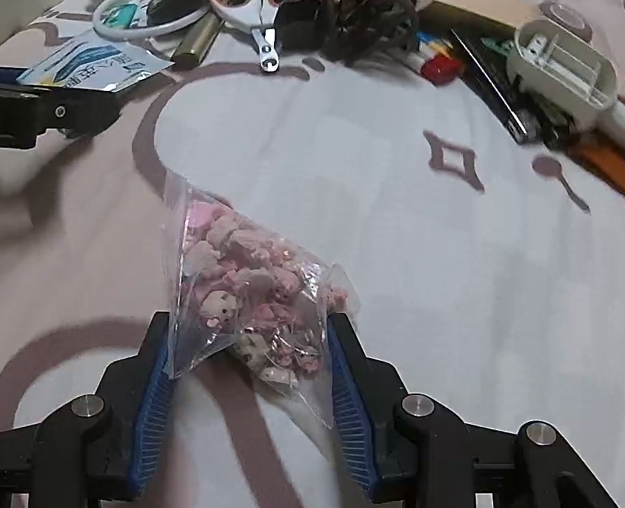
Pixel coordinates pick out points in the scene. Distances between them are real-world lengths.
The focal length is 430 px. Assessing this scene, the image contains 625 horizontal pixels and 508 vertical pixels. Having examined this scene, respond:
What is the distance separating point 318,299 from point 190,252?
0.140 feet

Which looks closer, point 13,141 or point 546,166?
point 13,141

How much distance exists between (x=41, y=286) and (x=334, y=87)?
0.159 metres

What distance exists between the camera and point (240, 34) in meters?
0.227

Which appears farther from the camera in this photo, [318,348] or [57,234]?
[57,234]

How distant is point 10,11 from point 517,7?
36.9 centimetres

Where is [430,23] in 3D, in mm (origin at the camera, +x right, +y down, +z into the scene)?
(74, -132, 220)

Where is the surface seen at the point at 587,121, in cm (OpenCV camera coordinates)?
(14.1, -6.1, 17.6)

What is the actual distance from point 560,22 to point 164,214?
0.915ft

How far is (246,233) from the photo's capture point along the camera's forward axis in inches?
5.16

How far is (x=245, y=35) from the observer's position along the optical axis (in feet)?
0.742

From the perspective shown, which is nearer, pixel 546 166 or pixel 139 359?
pixel 139 359

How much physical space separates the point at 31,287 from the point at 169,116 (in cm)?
10.0

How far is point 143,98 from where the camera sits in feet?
0.627

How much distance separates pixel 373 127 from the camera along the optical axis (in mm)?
183

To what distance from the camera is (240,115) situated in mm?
184

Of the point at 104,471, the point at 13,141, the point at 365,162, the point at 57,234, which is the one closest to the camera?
the point at 104,471

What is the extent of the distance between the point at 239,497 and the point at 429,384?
0.063 metres

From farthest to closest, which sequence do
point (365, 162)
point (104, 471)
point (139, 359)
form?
1. point (365, 162)
2. point (139, 359)
3. point (104, 471)

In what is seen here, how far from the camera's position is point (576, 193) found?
0.562 ft

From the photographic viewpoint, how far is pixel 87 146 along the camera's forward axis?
6.74 inches

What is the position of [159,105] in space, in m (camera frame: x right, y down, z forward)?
(-0.073, -0.072, 0.188)

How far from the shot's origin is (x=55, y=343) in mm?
119
